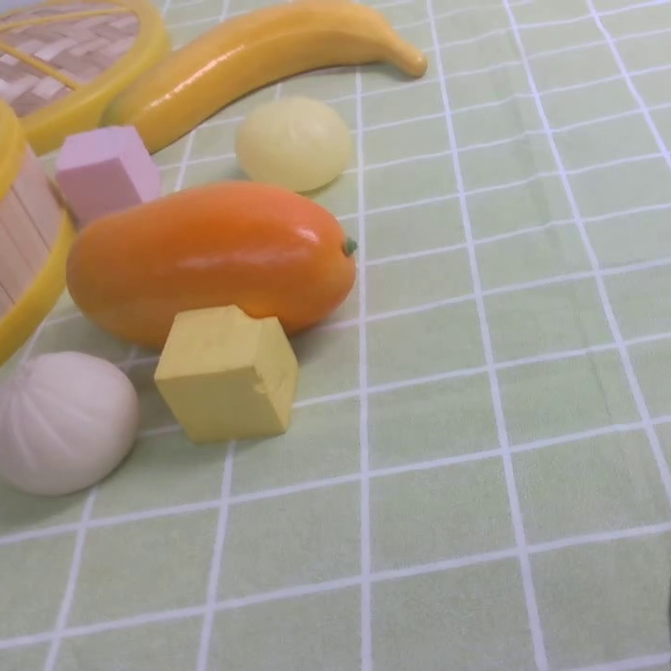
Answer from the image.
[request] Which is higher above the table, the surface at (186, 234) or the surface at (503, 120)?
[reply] the surface at (186, 234)
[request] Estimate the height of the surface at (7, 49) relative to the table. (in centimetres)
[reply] 3.2 cm
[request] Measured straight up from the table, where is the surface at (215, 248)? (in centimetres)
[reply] 4.8 cm
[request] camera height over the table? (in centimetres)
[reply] 23.3 cm
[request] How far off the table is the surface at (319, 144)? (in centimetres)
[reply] 1.6 cm
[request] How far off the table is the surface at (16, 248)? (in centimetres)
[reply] 3.1 cm
